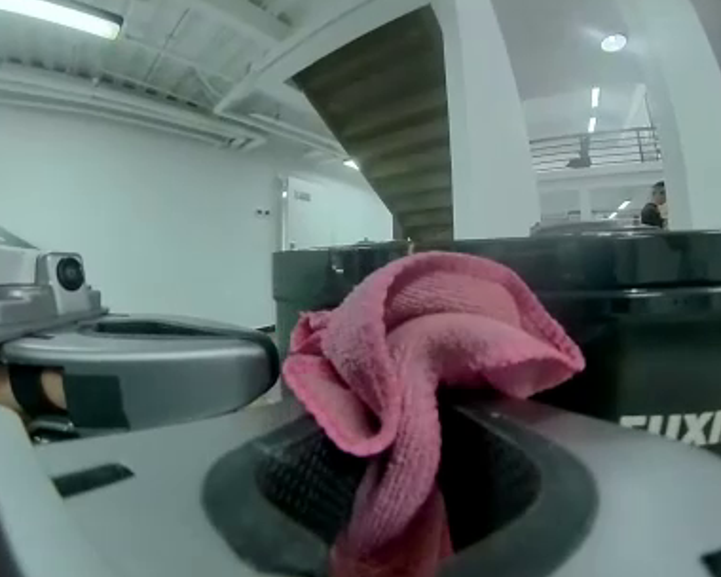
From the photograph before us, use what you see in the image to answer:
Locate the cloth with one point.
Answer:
[416,357]

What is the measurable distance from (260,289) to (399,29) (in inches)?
119.00

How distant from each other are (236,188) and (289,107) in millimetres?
1138

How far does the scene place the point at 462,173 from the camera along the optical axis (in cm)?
114.5

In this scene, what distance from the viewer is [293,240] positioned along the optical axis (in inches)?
145.80

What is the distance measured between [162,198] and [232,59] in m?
1.466

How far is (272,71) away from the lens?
5.771 ft

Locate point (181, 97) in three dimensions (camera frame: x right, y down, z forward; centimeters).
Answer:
(-186.3, -181.5, 228.3)

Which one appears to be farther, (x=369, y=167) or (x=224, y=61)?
(x=369, y=167)

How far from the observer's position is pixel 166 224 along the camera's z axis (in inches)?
100.38

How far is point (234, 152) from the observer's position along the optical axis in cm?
298.6

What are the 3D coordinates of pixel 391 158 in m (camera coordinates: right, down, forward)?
(0.283, -1.243, 2.548)

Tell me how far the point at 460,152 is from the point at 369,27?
1074 millimetres

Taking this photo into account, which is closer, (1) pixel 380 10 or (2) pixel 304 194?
(1) pixel 380 10

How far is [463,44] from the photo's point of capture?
3.455ft

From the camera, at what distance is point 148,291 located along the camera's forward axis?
2482 mm

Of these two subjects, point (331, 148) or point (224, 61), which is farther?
point (331, 148)

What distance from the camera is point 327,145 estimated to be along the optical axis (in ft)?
10.380
